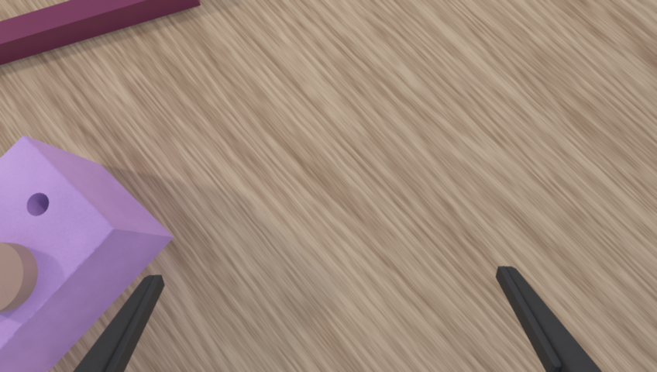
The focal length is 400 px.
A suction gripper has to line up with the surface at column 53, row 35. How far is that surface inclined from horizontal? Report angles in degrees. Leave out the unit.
90
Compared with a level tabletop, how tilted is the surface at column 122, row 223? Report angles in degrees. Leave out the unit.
90
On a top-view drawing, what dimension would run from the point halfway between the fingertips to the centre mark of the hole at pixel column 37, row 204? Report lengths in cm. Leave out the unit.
12.9
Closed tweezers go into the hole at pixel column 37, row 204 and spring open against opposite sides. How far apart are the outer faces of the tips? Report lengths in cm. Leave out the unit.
1.0
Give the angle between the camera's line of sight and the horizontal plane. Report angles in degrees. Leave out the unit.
78
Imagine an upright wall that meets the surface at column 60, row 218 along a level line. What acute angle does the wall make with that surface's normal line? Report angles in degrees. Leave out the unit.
0
